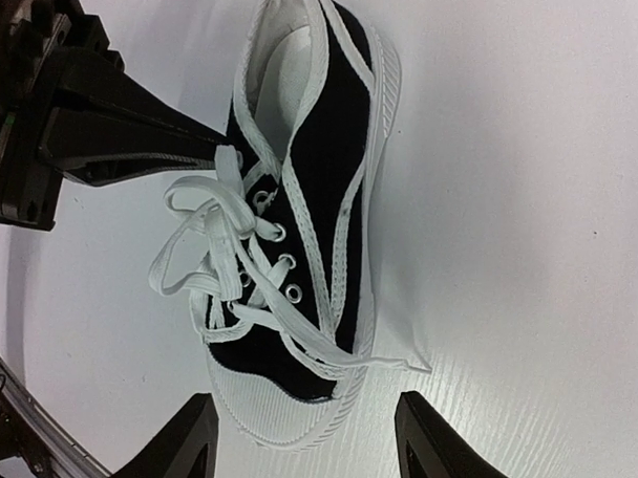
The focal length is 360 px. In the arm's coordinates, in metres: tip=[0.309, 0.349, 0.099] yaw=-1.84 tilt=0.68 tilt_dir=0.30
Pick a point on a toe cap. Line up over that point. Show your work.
Toe cap: pixel (274, 411)
Where the gripper would land: (382, 339)
Offset right in the picture ≈ -0.047 m
Offset up in the picture ≈ -0.033 m
Picture right, in the arm's axes = (cos(yaw), sin(yaw)) = (cos(-1.84), sin(-1.84)) = (-0.266, -0.964)
Picture up, in the arm's axes = (-sin(yaw), cos(yaw)) = (0.964, -0.266)
Move = offset right · picture right + offset up · picture up = -0.047 · (-0.266, -0.964) + (-0.033) · (0.964, -0.266) = (-0.019, 0.054) m
Goal = tip + move = (0.309, 0.349) + (-0.019, 0.054) = (0.290, 0.403) m
Distance to move = √((-0.019)² + 0.054²) = 0.057 m
Lined up before the move (within 0.02 m)? 0.057 ≥ 0.02, so no
